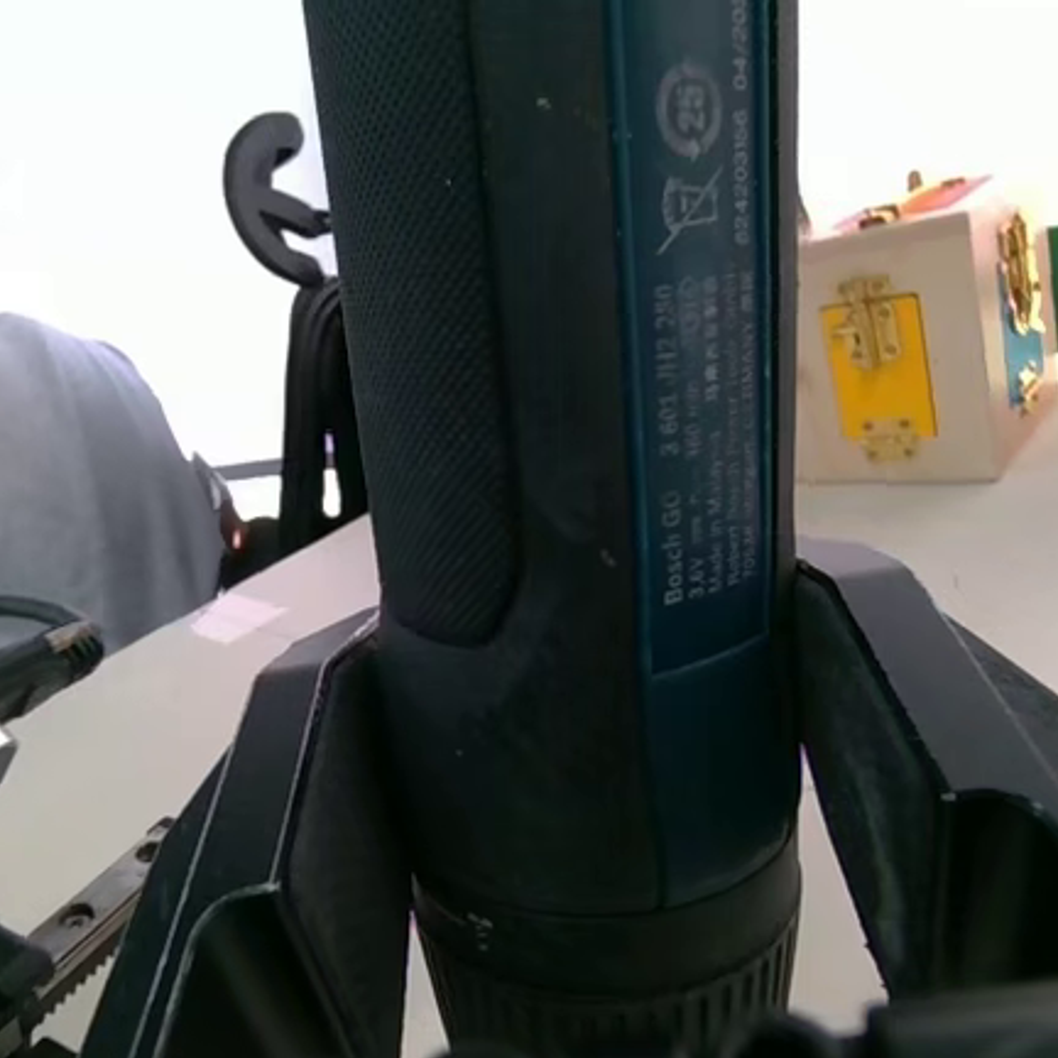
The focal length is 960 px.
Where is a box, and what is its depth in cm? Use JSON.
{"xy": [926, 329], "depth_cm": 46.7}
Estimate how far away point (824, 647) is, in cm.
7.6
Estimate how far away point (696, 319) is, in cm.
6.6
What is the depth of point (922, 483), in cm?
49.6
